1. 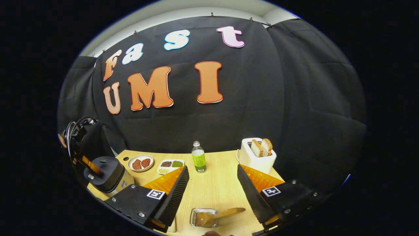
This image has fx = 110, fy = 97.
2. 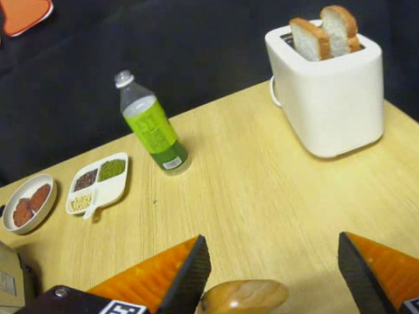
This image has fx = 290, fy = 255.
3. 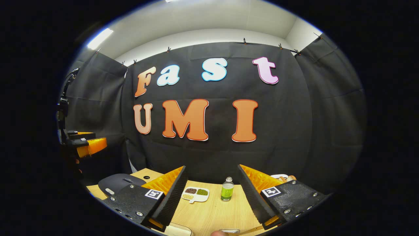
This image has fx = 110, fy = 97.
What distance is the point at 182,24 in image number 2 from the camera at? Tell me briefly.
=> 21.2 inches, roughly.
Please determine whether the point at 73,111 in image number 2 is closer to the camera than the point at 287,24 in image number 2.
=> No
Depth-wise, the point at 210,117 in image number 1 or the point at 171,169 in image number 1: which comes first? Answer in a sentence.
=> The closer one is the point at 171,169 in image number 1.
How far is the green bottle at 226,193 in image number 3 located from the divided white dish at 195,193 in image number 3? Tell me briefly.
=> I get 8.6 inches.
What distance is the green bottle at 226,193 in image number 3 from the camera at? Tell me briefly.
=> It's about 15.0 inches away.
